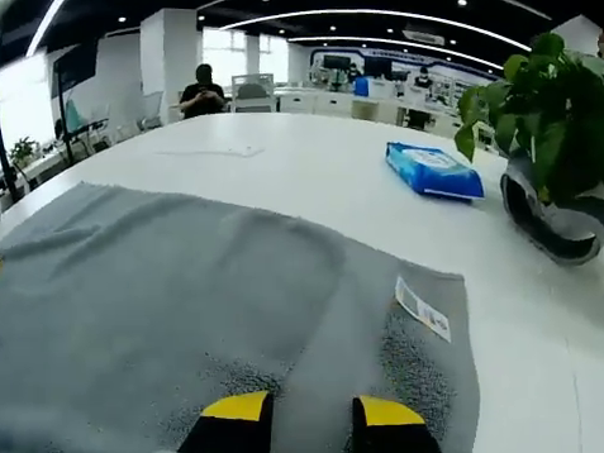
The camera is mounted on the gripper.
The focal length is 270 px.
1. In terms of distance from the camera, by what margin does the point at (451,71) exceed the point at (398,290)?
158.3 in
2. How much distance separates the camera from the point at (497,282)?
7.2 in
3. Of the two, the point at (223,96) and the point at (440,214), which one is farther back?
The point at (223,96)
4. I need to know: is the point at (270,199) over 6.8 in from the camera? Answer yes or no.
Yes
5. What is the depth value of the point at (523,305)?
6.3 in
